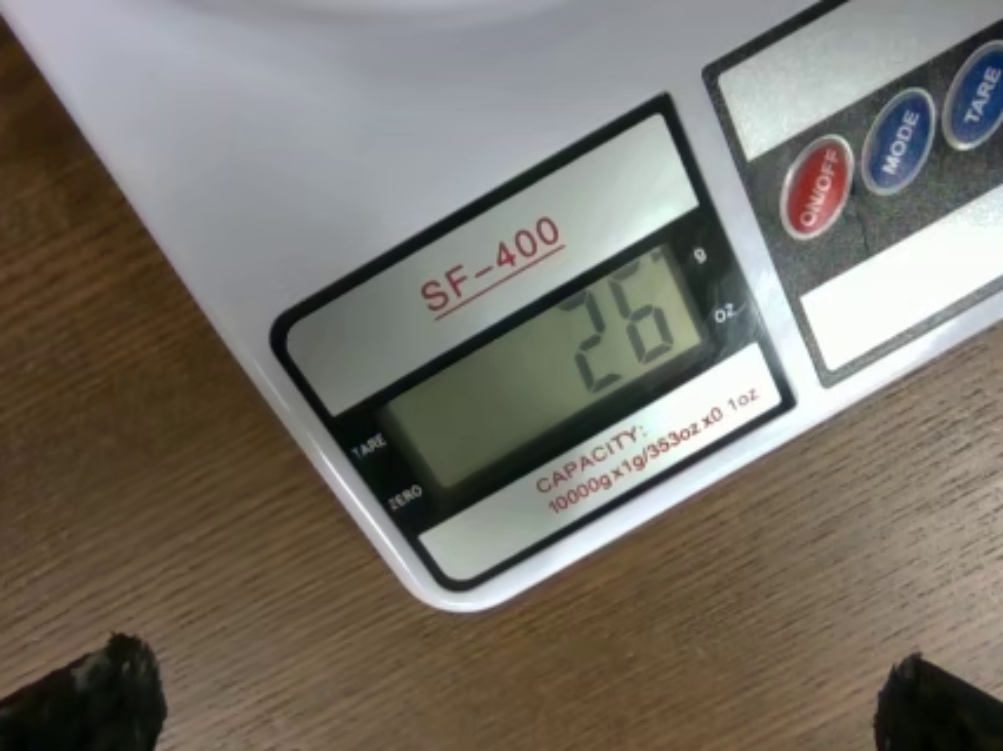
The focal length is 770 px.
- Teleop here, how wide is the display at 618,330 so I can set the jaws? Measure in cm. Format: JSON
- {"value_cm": 1.7}
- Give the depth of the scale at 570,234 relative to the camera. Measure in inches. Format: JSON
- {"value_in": 4.5}
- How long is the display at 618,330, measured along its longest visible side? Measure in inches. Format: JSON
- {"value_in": 2.0}
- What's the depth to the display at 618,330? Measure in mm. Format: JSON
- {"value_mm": 121}
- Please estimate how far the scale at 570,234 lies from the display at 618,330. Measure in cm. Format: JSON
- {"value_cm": 1.7}
